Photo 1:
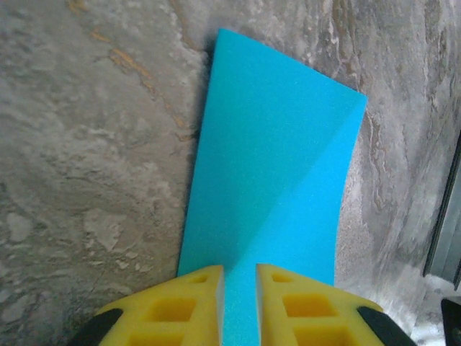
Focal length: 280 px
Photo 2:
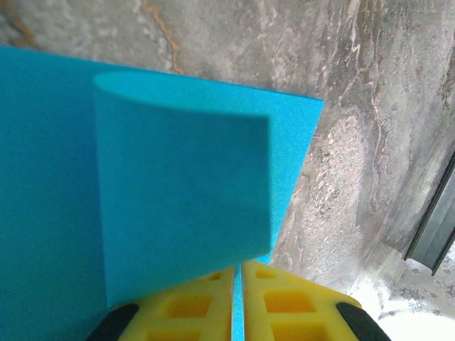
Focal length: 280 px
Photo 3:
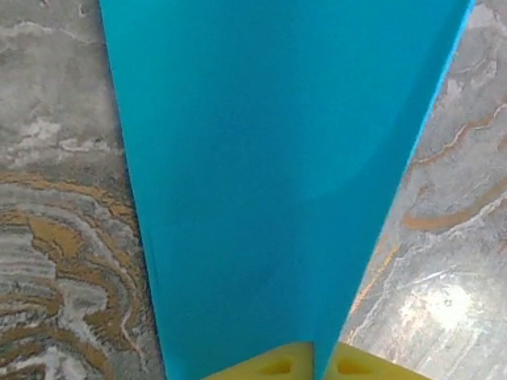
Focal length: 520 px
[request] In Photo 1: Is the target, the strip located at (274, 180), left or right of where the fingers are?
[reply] Right
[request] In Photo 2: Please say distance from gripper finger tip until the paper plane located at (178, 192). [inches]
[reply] Around 1.7 in
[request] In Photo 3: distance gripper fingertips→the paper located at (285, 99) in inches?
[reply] Around 2.2 in
